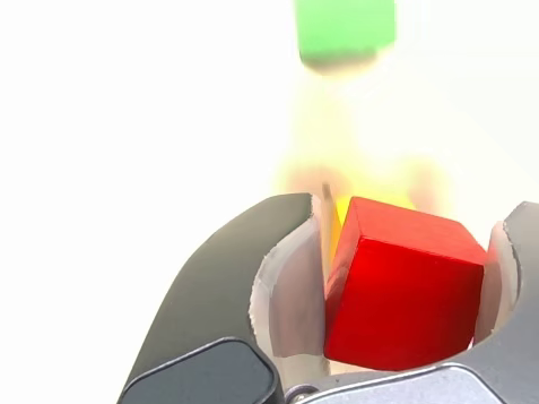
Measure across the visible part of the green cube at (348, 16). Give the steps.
Real size ≈ 3.9 cm
Edges: (295, 19), (395, 15)
Size in pixels = sqrt((395 - 295)^2 + (19 - 15)^2) = 100 px
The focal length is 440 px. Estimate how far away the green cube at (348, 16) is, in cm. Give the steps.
Depth = focal length * real size / size in pixels = 440 * 3.9 / 100 = 17.2 cm
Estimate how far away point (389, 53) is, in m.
0.21
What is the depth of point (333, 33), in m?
0.17
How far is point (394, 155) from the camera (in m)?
0.23
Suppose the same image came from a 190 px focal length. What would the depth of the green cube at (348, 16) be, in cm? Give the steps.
Depth = focal length * real size / size in pixels = 190 * 3.9 / 100 = 7.4 cm
